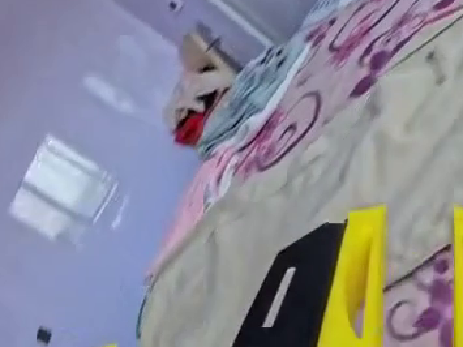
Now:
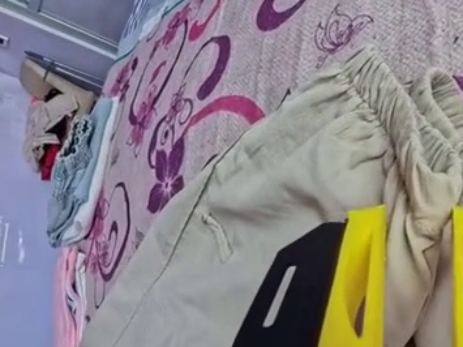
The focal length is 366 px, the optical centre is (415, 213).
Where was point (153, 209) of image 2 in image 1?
[357, 94]
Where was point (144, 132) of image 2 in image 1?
[349, 52]
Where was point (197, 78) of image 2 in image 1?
[426, 5]
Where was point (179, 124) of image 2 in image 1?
[403, 33]
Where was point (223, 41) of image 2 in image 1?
out of view
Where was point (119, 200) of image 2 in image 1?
[303, 106]
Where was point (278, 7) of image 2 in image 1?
out of view
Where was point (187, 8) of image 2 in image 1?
out of view
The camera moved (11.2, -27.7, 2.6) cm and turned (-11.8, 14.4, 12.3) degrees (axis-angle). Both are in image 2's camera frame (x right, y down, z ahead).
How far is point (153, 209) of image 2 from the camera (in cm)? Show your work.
In image 1: (357, 94)
Lens distortion: too large to triangulate
Estimated depth: about 49.4 cm
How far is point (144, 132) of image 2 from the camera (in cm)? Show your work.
In image 1: (349, 52)
Lens distortion: too large to triangulate
Estimated depth: about 56.9 cm
